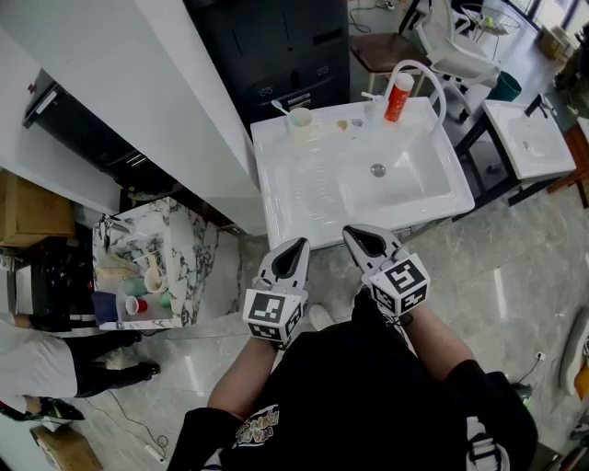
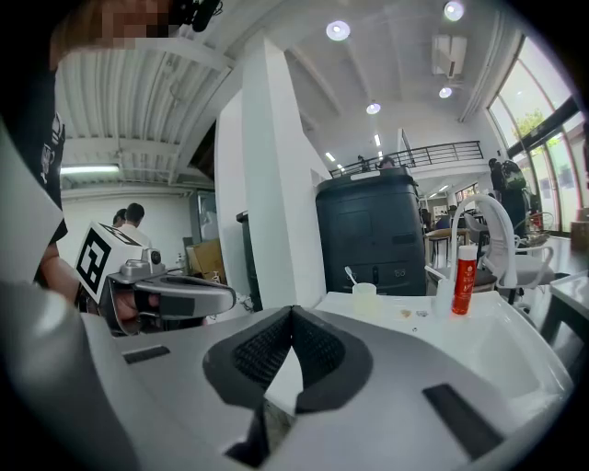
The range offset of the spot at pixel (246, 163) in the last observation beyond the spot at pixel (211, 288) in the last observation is 41.5 cm.
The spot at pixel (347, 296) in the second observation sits 54.5 cm from the camera.
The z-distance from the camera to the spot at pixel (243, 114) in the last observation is 53.6 cm.
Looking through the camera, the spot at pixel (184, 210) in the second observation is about 277.0 cm away.
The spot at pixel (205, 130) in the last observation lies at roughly 142.8 cm from the camera.
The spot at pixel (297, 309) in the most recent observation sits 10.5 cm from the camera.
